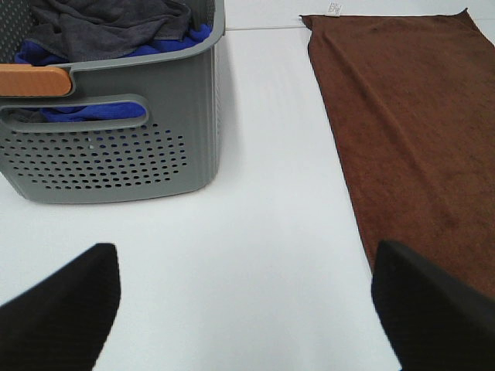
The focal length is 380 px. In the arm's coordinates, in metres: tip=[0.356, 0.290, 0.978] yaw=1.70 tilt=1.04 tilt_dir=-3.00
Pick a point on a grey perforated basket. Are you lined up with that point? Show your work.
Grey perforated basket: at (117, 154)
Going straight down, the gripper lands: below the image
Offset right in the image ≈ -0.121 m
Offset up in the image ≈ 0.191 m
Image right, in the arm's axes = (cos(yaw), sin(yaw)) = (cos(1.70), sin(1.70)) = (-0.129, 0.992)
Image up, in the arm's axes = (-sin(yaw), cos(yaw)) = (-0.992, -0.129)
Move = offset right × image right + offset up × image up = -0.121 × (-0.129, 0.992) + 0.191 × (-0.992, -0.129) = (-0.174, -0.145) m
New position = tip + move = (0.356, 0.290) + (-0.174, -0.145) = (0.182, 0.145) m
Distance to move = √((-0.174)² + (-0.145)²) = 0.226 m
Lined up (within 0.02 m)? 0.226 ≥ 0.02, so no
